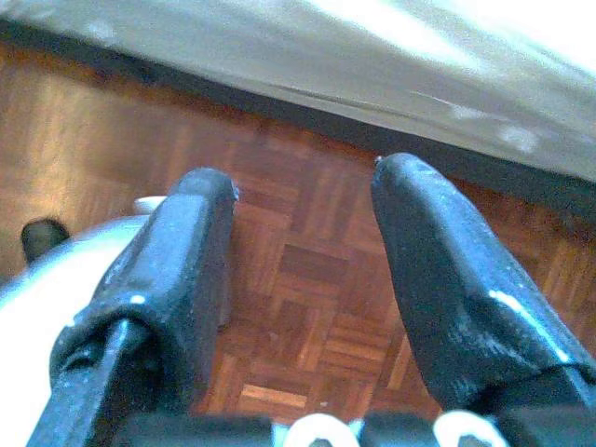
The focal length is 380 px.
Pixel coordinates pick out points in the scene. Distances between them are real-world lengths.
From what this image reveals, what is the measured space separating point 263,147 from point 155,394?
61.8 cm

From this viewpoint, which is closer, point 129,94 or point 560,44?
point 560,44

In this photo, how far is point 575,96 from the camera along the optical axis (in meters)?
0.303

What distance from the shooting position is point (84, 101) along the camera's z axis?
0.609 metres

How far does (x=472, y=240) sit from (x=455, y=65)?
27.1 cm

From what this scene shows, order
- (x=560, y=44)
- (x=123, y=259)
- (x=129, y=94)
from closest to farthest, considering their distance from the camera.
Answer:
(x=123, y=259)
(x=560, y=44)
(x=129, y=94)

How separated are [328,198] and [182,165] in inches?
10.52

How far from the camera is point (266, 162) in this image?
0.667 m

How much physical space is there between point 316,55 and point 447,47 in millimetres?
102

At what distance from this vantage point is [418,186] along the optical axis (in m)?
0.075

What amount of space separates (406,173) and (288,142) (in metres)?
0.595

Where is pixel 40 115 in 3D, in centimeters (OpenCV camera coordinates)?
(-42.3, -17.1, 60.3)

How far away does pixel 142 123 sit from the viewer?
0.623m

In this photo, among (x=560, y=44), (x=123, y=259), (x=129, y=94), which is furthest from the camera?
(x=129, y=94)

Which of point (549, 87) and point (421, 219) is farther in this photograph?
point (549, 87)

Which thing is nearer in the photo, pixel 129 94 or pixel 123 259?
pixel 123 259

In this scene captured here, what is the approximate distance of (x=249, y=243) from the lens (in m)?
0.697

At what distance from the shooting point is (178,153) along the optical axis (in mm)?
640

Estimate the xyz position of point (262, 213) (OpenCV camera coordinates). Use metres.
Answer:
(-0.067, -0.010, 0.688)

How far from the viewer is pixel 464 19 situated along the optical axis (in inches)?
9.72

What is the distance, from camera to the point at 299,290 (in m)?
0.724

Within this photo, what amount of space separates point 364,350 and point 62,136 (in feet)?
2.250

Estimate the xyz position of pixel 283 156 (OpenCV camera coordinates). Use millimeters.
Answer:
(-27, -112, 667)
